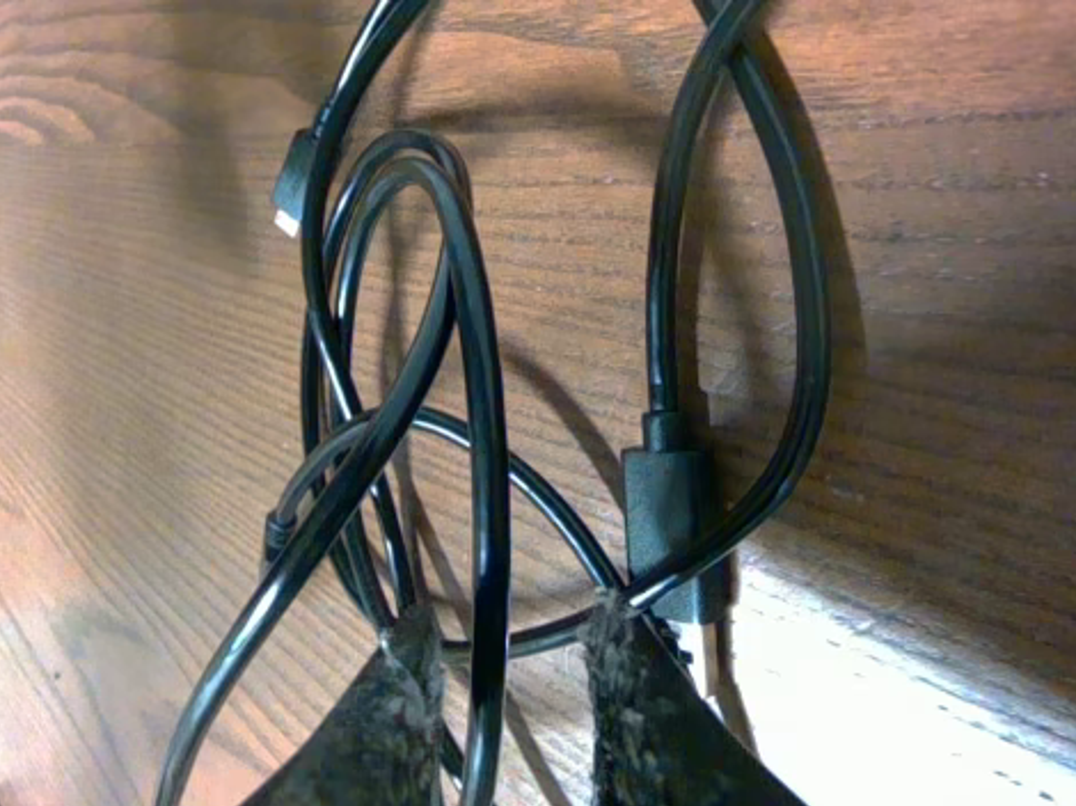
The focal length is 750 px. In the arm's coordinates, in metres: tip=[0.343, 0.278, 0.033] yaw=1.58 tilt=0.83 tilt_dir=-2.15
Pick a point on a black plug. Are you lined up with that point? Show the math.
Black plug: pixel (665, 461)
Going straight down, the gripper lands at: (495, 681)
Gap right in the picture ~ 0.006 m
Gap up in the picture ~ 0.027 m
Picture right, in the arm's axes = (cos(yaw), sin(yaw)) = (cos(1.58), sin(1.58)) = (-0.009, 1.000)
Picture up, in the arm's axes = (-sin(yaw), cos(yaw)) = (-1.000, -0.009)
Move = gap right * picture right + gap up * picture up = 0.006 * (-0.009, 1.000) + 0.027 * (-1.000, -0.009) = (-0.027, 0.006) m
Goal = tip + move = (0.343, 0.278) + (-0.027, 0.006) = (0.316, 0.284) m
Length of the move = sqrt((-0.027)**2 + 0.006**2) = 0.028 m
Lined up (within 0.02 m)? 0.028 >= 0.02, so no
